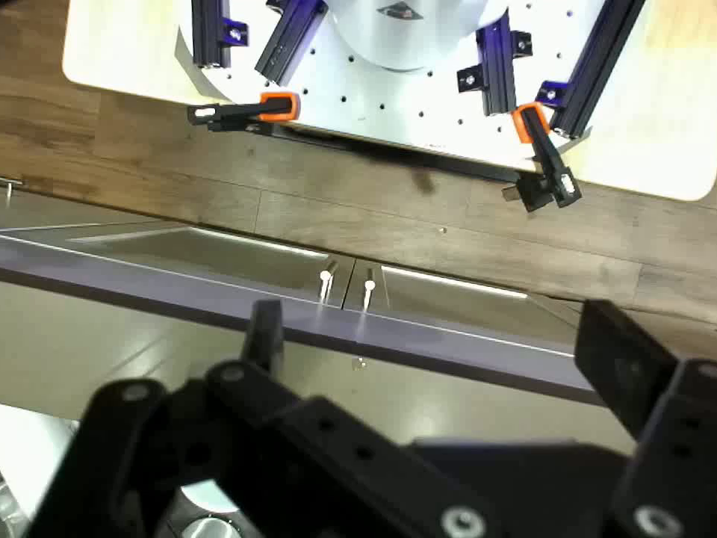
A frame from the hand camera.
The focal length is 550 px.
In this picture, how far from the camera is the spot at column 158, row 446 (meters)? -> Its depth is about 0.103 m.
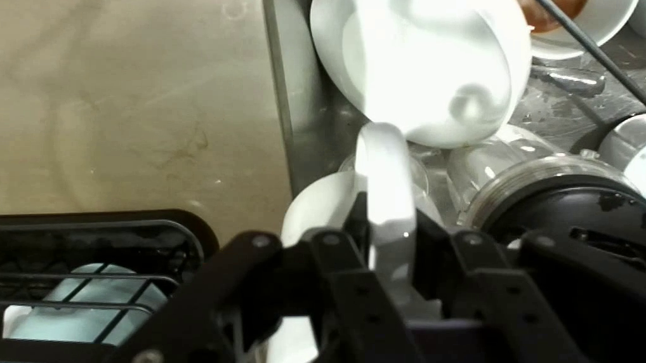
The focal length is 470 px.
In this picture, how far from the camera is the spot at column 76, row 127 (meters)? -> Its depth is about 0.286 m.
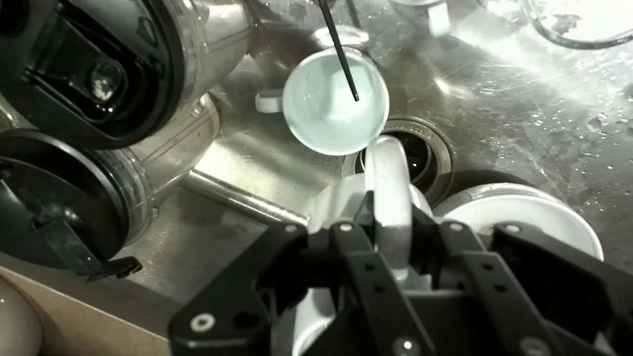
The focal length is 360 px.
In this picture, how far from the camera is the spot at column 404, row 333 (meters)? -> Its depth is about 0.072 m.
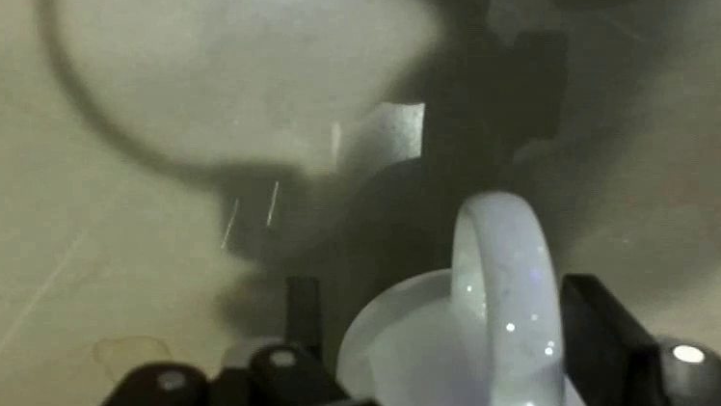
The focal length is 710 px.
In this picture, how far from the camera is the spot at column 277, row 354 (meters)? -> Its depth is about 0.119 m.
